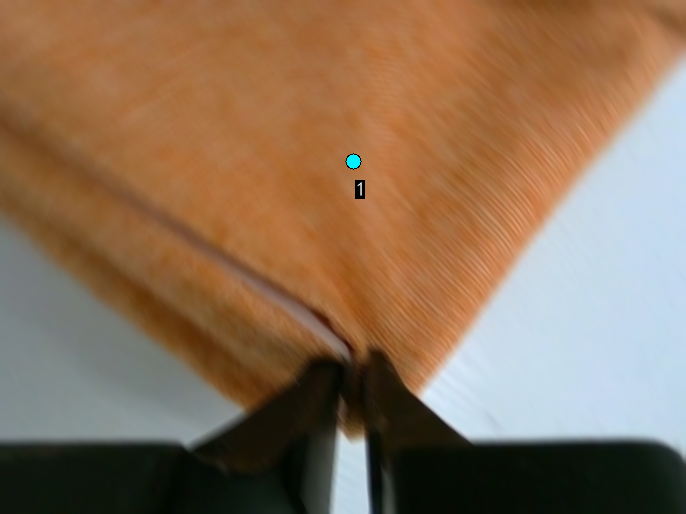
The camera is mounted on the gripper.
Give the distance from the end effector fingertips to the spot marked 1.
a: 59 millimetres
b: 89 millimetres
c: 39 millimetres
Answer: a
